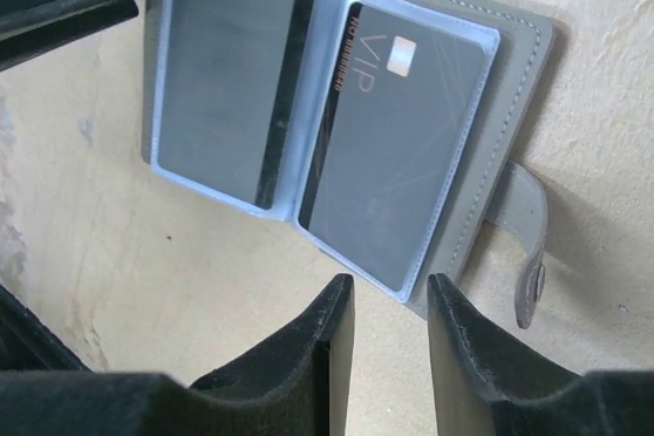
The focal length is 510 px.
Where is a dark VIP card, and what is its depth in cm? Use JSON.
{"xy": [390, 137], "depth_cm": 17.5}
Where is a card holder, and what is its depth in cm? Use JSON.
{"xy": [339, 79], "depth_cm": 17.7}
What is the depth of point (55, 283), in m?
0.364
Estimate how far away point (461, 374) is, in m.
0.077
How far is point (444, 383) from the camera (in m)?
0.098
